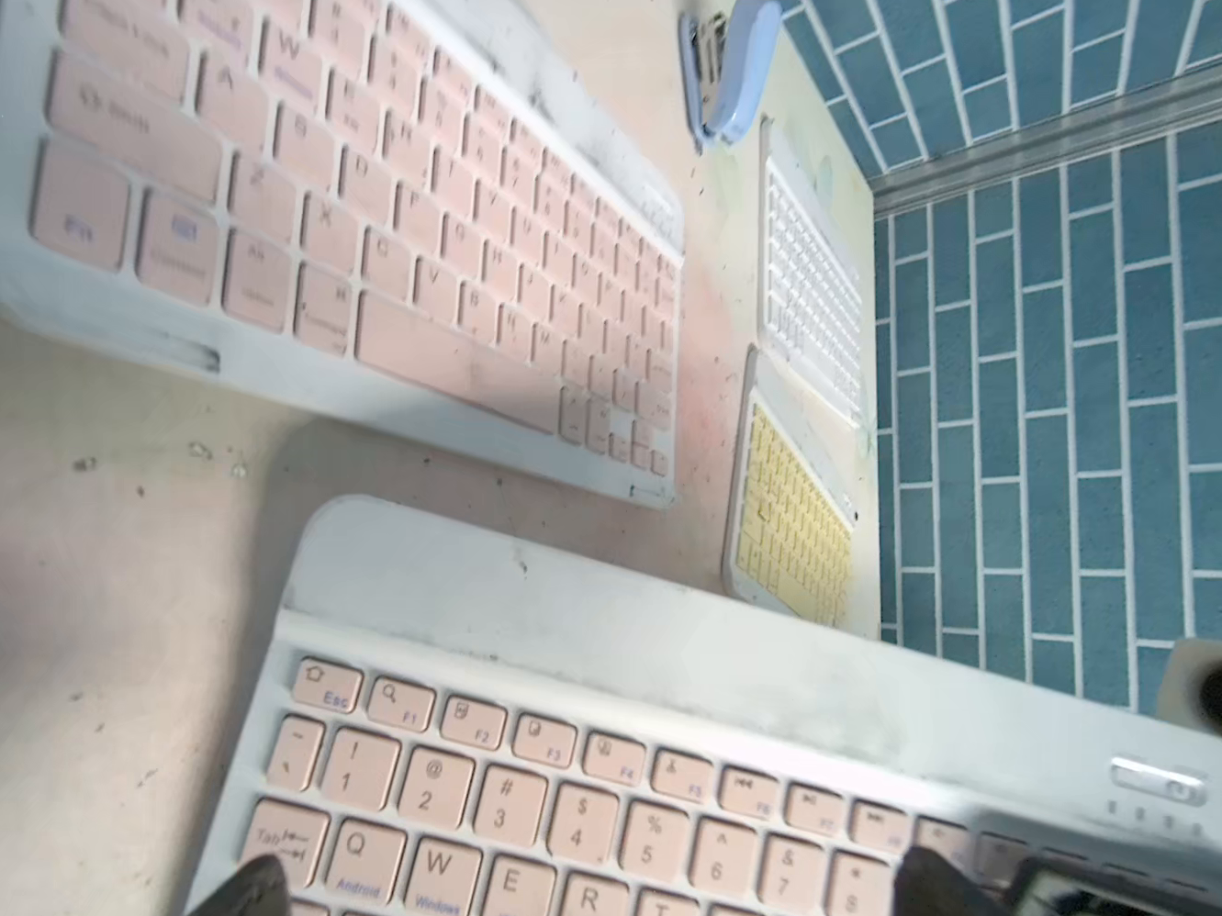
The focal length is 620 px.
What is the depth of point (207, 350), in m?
0.133
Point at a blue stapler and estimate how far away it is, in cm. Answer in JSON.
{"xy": [724, 48], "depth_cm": 30.9}
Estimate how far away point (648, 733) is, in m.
0.146
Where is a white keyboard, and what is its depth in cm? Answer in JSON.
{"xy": [284, 197], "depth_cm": 14.8}
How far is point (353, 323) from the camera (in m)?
0.162
